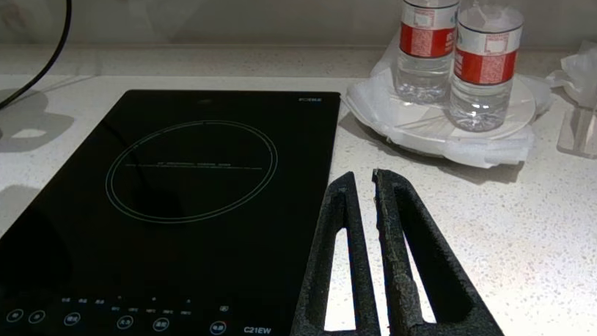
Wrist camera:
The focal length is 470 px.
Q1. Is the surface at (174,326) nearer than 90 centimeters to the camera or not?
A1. yes

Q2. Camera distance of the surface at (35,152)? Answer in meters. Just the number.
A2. 0.592

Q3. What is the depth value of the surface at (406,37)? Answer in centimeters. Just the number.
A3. 53.4

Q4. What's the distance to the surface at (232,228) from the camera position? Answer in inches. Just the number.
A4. 17.8

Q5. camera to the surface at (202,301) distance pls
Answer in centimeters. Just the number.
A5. 38.7

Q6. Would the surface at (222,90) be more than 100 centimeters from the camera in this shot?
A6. no

